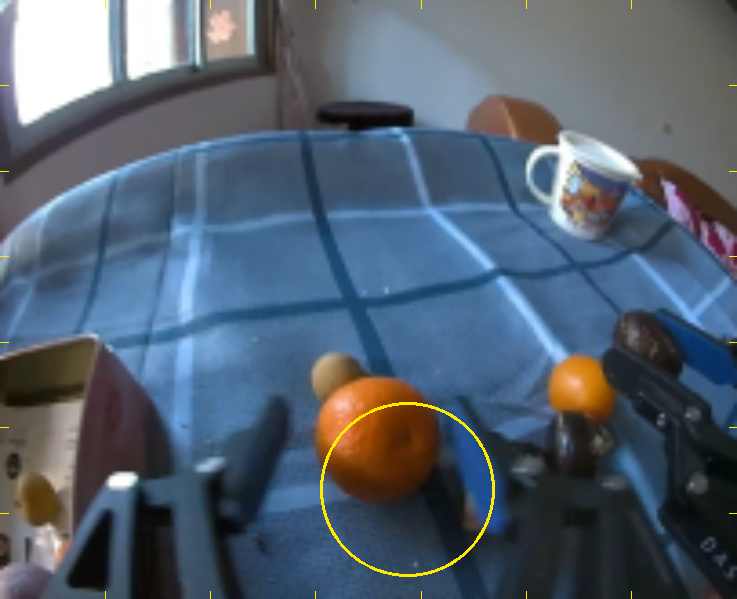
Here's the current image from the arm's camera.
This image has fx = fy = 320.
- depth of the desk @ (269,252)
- 223mm
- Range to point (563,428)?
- 99mm
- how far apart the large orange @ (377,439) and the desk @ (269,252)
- 168mm
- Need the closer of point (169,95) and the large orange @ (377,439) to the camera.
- the large orange @ (377,439)
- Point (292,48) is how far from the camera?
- 1678mm
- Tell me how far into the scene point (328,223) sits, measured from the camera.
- 256mm
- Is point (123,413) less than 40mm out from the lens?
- no
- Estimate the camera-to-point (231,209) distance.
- 251mm
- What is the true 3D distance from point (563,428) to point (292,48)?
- 2480mm
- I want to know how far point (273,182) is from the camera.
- 267mm
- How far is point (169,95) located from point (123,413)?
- 1549mm
